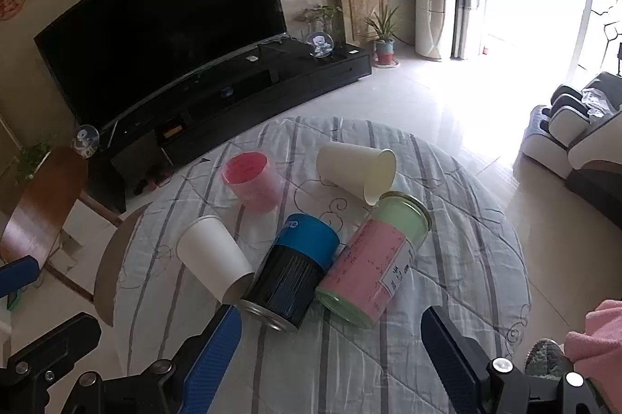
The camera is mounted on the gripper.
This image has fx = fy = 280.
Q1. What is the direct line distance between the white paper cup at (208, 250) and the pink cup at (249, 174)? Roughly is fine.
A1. About 12 cm

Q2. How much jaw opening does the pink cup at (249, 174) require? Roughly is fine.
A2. About 6 cm

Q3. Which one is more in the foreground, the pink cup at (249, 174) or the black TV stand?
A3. The pink cup

